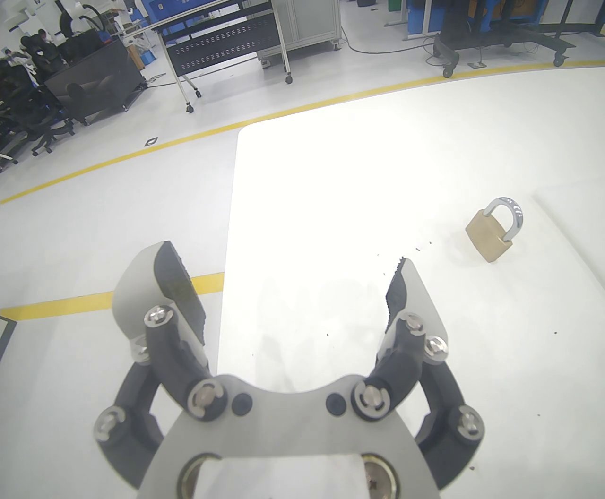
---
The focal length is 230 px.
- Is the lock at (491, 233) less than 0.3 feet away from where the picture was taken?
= No
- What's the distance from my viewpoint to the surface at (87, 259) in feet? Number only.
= 4.5
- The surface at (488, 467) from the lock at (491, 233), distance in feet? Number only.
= 0.6
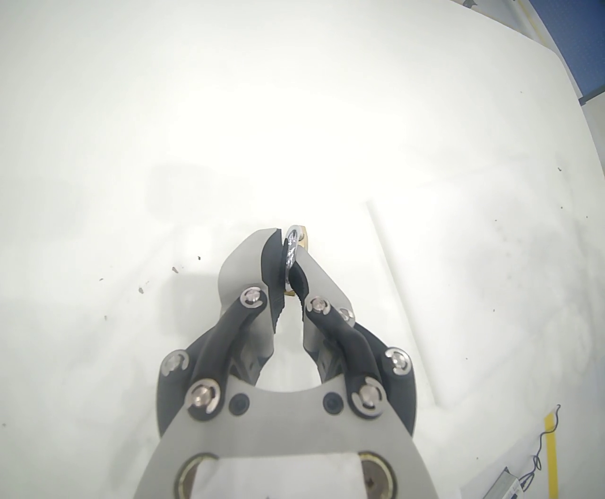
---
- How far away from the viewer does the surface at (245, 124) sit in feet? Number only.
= 0.6
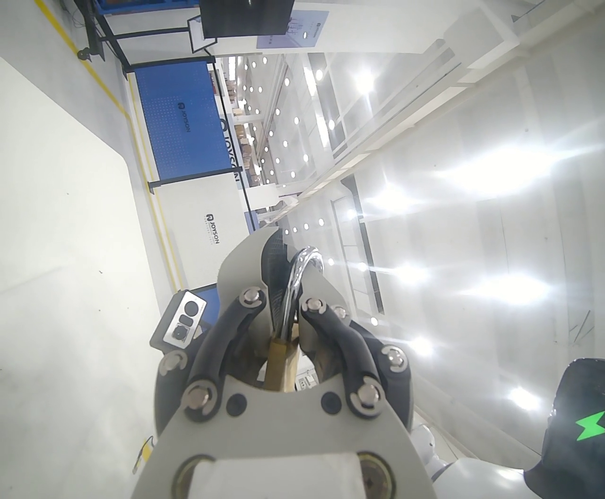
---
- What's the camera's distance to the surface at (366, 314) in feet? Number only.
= 27.4
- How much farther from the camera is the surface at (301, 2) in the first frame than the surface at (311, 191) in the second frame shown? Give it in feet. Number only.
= 6.0
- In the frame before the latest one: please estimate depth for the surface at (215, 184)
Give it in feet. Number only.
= 0.5
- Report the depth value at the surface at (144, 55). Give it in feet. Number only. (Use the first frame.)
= 13.3
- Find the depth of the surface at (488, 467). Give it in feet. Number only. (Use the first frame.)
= 0.5
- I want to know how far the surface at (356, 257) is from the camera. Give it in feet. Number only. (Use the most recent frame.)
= 26.3
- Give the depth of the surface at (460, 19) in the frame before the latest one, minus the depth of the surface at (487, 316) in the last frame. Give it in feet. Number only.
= -16.0
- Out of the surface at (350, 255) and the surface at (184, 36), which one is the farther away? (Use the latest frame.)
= surface at (350, 255)
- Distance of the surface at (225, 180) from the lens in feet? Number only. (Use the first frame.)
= 4.9
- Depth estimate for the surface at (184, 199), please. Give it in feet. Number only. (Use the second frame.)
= 0.5
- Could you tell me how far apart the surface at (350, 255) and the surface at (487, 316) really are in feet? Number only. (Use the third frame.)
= 13.9
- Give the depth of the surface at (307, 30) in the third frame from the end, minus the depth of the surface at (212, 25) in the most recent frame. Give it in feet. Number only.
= 1.0
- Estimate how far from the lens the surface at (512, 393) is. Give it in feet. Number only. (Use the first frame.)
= 0.5
